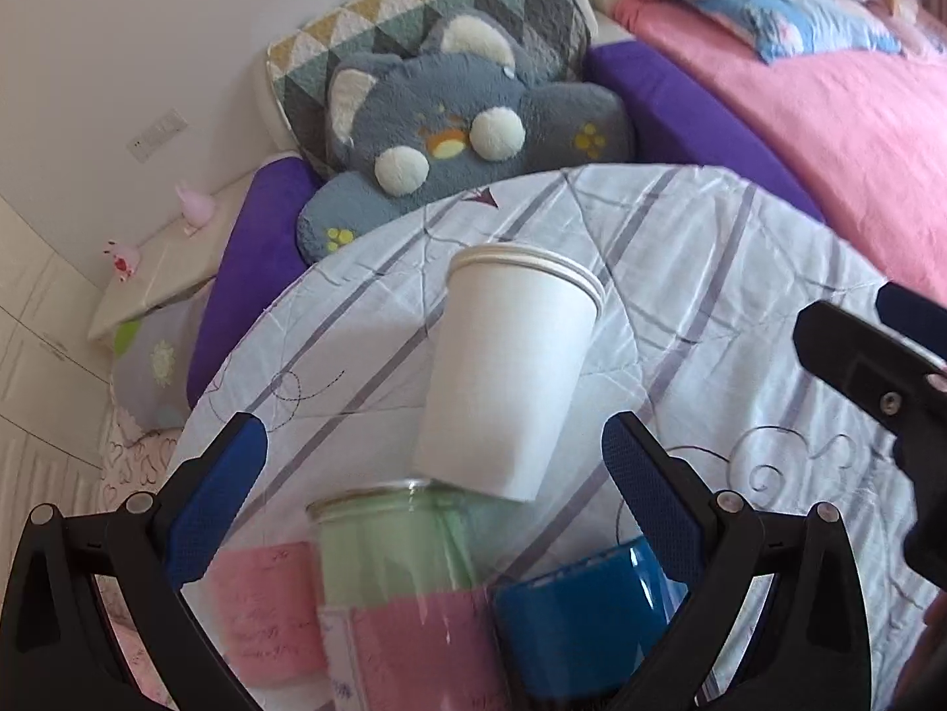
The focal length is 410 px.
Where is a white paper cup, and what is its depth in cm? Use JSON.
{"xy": [523, 309], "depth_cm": 15.1}
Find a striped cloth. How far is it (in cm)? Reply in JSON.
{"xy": [709, 267], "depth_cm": 18.4}
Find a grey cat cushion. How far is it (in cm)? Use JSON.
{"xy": [446, 121], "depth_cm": 65.7}
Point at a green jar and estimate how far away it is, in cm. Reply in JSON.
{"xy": [398, 539], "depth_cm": 12.0}
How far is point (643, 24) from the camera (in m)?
0.644
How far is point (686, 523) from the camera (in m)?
0.061
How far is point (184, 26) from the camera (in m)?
0.736
